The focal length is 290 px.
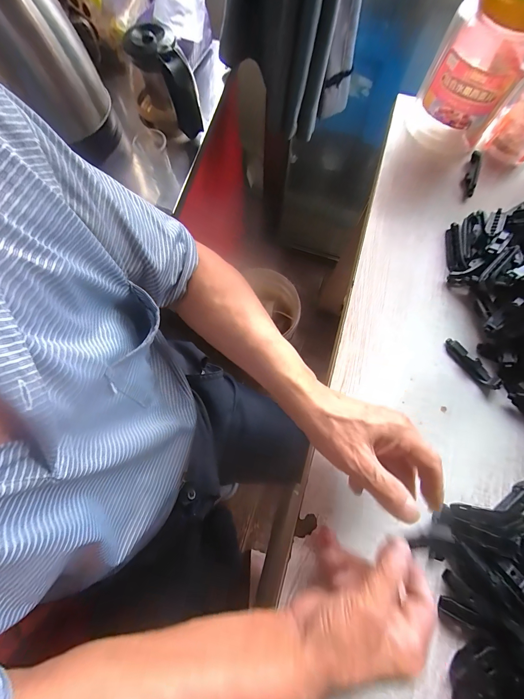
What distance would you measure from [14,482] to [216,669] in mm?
199

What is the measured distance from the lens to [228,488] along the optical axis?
95.4cm

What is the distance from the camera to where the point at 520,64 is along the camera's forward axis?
1.080 feet

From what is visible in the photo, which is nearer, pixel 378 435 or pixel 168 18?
pixel 378 435

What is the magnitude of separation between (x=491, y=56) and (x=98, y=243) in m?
0.50

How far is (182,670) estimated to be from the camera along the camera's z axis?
0.21m

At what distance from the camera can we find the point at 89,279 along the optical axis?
0.23m

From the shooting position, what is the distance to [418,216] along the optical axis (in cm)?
43.5

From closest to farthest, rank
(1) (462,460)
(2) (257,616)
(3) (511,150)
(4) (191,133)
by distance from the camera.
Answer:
(2) (257,616) < (1) (462,460) < (3) (511,150) < (4) (191,133)

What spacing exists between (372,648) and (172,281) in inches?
13.92

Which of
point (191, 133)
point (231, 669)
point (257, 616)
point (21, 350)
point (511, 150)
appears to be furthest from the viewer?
point (191, 133)

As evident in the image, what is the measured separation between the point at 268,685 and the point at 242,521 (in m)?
0.93

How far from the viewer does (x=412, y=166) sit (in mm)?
457

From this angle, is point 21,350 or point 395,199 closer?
point 21,350

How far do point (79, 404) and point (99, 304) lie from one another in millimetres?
89

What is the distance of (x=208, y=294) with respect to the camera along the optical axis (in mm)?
317

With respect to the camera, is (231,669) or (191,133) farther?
(191,133)

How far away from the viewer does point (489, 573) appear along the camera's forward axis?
288mm

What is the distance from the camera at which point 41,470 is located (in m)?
0.19

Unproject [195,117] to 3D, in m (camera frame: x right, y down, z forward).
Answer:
(-0.109, -0.380, 0.475)

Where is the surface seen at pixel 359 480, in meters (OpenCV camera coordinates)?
(0.077, 0.104, 0.231)

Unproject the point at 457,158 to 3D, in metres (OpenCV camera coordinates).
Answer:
(0.297, -0.290, 0.440)

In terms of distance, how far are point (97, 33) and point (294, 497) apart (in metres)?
0.98
